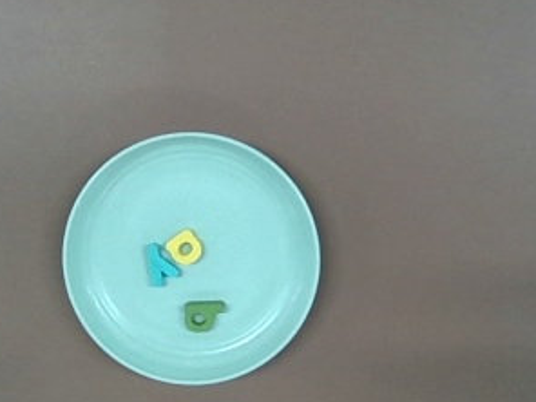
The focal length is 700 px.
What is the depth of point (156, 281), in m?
0.561
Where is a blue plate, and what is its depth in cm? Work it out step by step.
Location: (136, 283)
Endpoints: (64, 258), (319, 258)
Size in pixels = 319 - 64 = 255 px
True size ≈ 19.8 cm
Depth = focal length × true size / size in pixels = 700 × 19.8 / 255 = 54.4 cm
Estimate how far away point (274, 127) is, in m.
0.553
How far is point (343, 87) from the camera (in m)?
0.548
